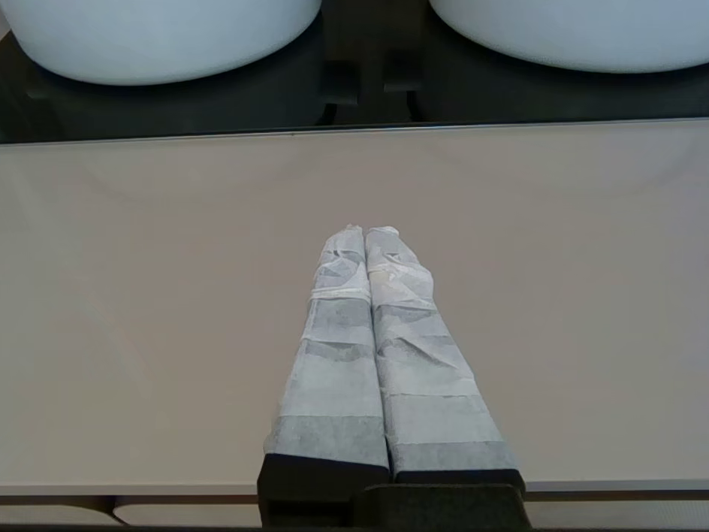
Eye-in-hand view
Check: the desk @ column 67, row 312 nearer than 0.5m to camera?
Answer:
Yep
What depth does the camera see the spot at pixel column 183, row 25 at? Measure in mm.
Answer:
It's roughly 386mm from the lens.
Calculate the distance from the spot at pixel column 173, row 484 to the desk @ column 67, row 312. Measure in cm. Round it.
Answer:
Looks like 12cm.
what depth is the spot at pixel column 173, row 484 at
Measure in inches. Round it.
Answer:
The camera is 8in from the spot at pixel column 173, row 484.
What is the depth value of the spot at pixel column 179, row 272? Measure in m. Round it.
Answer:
0.28m, roughly.
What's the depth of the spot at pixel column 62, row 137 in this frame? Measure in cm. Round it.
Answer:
The spot at pixel column 62, row 137 sits about 37cm away.
